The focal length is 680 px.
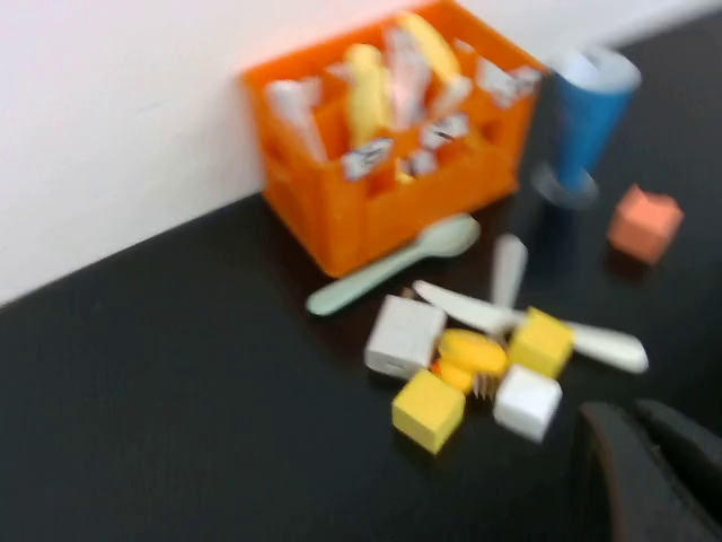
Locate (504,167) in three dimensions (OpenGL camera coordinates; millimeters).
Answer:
(128, 98, -593)

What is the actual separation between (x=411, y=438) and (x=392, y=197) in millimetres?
183

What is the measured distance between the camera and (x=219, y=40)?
0.504m

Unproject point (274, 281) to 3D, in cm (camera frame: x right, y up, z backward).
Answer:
(-6.8, -0.1, -55.9)

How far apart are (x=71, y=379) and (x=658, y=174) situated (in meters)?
0.531

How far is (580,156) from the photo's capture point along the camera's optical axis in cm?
59.2

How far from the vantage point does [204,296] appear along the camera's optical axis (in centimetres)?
55.2

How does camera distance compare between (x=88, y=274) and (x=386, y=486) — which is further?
(x=88, y=274)

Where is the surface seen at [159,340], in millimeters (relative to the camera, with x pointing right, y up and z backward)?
(-152, -47, -527)

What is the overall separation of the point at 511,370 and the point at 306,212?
19.6cm

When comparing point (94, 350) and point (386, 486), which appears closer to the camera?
point (386, 486)

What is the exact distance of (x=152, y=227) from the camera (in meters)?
0.593

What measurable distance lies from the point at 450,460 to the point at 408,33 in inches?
12.84

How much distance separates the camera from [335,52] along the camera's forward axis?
55.4 centimetres

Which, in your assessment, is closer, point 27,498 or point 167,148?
point 27,498

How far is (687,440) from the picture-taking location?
9.6cm

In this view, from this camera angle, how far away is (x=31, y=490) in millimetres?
459

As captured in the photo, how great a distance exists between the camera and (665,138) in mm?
662

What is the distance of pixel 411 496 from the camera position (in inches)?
17.59

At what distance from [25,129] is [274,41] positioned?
0.192 m

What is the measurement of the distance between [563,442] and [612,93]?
26.5 cm
